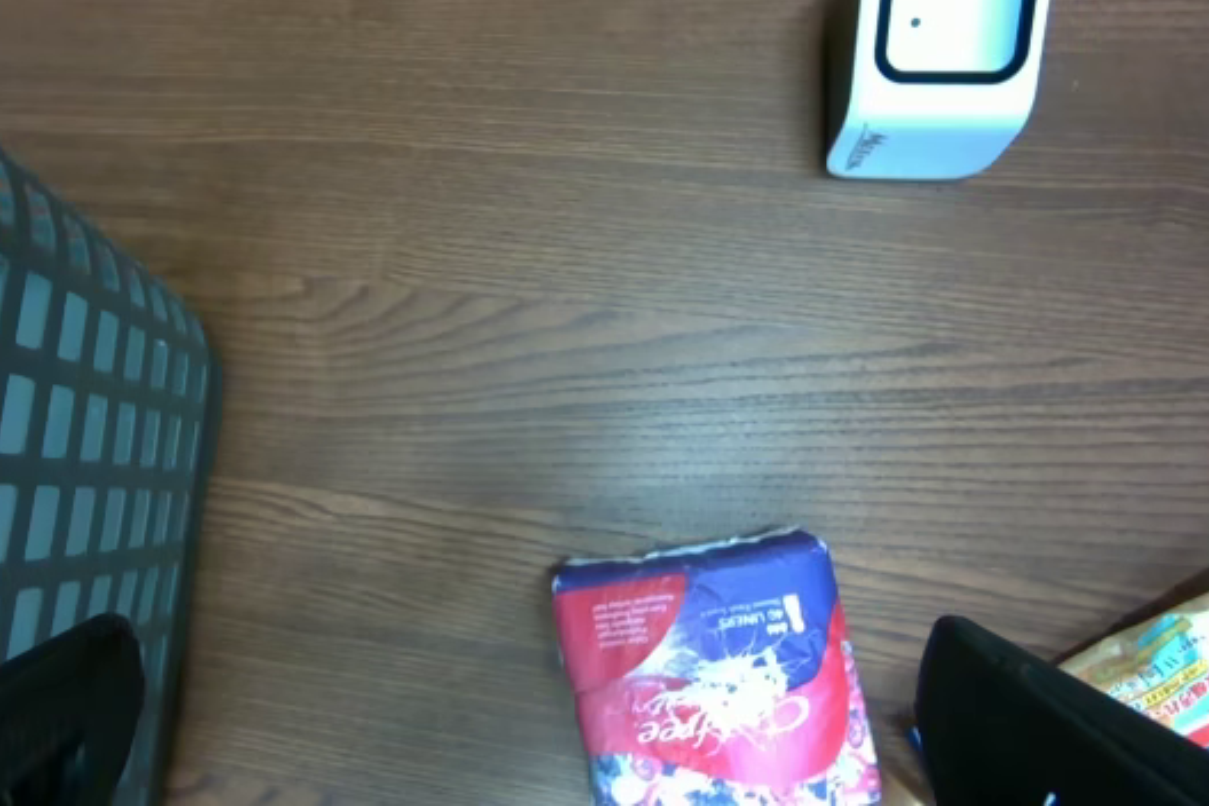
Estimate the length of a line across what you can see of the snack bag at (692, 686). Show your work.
Real size ≈ 13.0 cm
Endpoints: (578, 703), (854, 663)
Size in the image = √((854 - 578)² + (703 - 663)²) = 279 px
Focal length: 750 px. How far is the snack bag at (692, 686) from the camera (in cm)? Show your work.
Depth = focal length × real size / size in the image = 750 × 13.0 / 279 = 34.9 cm
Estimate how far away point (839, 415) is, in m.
0.411
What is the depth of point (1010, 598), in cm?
38.9
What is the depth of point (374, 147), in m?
0.460
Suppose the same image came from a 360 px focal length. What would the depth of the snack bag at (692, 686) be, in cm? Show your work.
Depth = focal length × real size / size in the image = 360 × 13.0 / 279 = 16.8 cm
